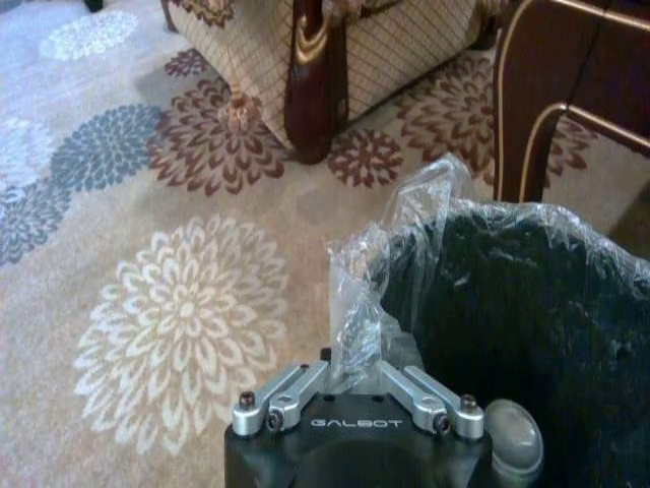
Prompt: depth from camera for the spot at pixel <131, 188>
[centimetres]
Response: 95.9 cm

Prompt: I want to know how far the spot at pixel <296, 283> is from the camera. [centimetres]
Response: 73.2 cm

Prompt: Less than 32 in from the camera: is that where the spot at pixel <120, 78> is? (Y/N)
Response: N

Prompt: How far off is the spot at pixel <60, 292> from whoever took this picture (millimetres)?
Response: 772 mm

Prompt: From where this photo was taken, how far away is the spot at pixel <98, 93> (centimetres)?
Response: 128.4 cm

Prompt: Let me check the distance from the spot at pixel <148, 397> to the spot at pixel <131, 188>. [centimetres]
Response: 53.2 cm

